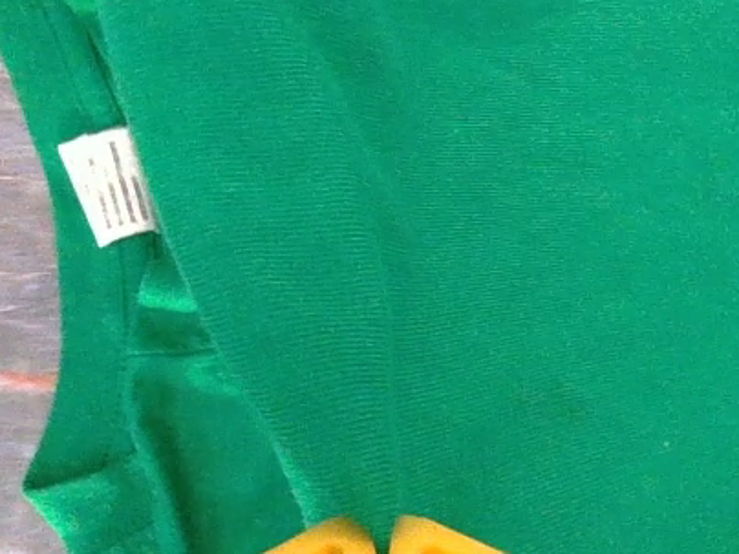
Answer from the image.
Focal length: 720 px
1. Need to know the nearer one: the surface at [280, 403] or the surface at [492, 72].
the surface at [280, 403]
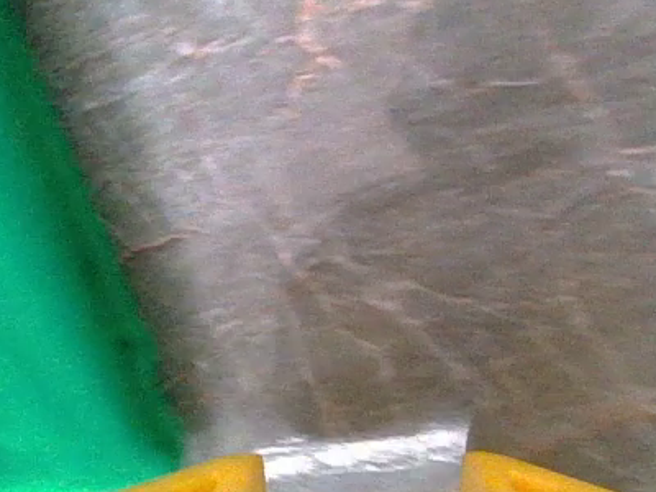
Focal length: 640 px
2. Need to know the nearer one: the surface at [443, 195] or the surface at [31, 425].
the surface at [443, 195]
